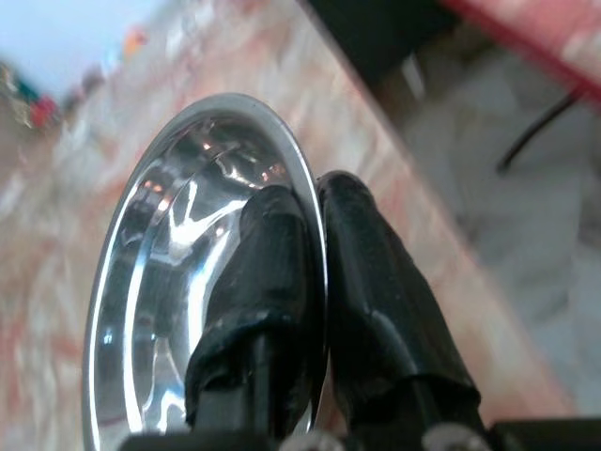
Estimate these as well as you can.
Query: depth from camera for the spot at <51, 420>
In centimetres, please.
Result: 23.8 centimetres
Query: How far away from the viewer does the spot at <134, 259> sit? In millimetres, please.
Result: 184 millimetres
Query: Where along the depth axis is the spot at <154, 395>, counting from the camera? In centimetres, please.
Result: 16.5 centimetres
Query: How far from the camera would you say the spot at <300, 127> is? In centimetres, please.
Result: 24.7 centimetres
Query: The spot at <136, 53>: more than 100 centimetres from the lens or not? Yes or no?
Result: no
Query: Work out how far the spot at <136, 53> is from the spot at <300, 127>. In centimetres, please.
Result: 74.0 centimetres
